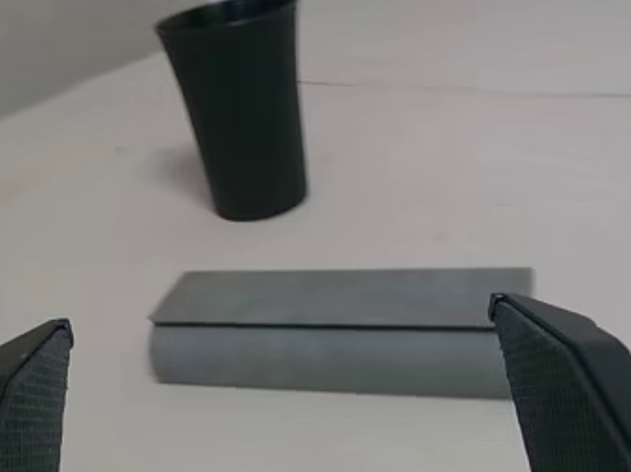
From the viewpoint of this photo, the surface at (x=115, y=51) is 1287 millimeters away.
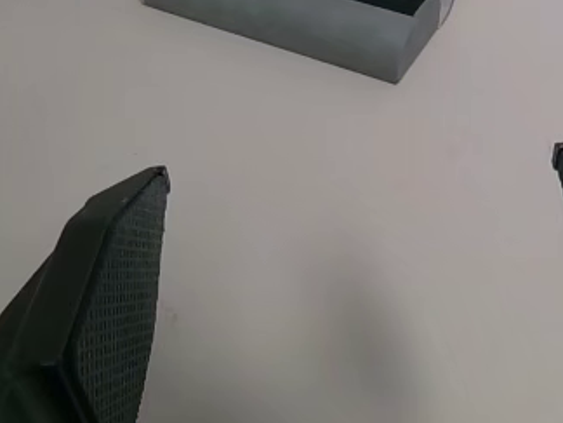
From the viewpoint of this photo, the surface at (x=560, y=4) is 371 millimeters away.
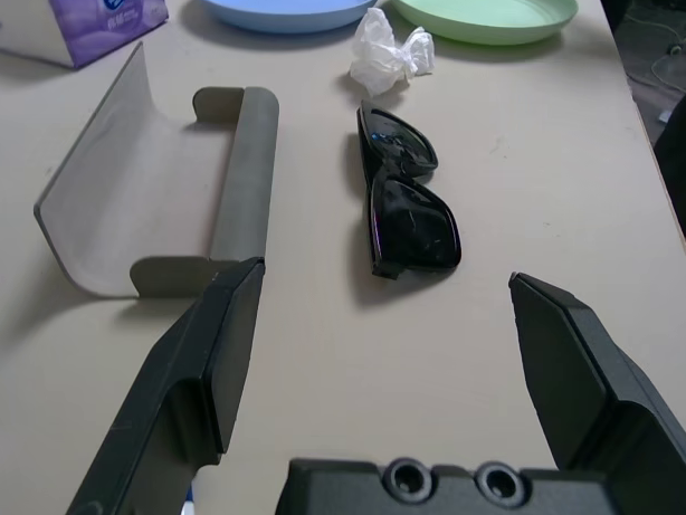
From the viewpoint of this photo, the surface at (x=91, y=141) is 204 millimeters away.
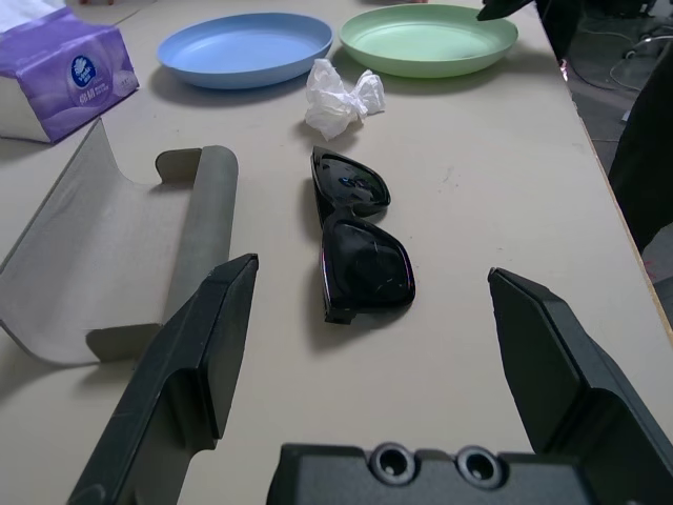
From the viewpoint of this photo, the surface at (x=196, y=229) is 230 millimeters away.
